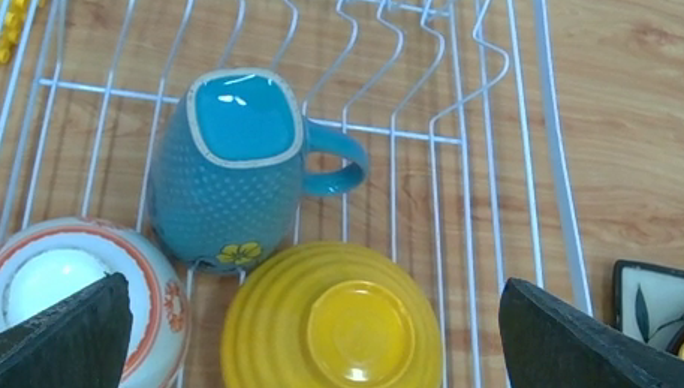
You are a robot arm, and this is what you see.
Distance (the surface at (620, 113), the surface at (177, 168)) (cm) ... 38.6
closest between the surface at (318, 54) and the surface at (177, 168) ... surface at (177, 168)
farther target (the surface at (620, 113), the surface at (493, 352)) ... surface at (620, 113)
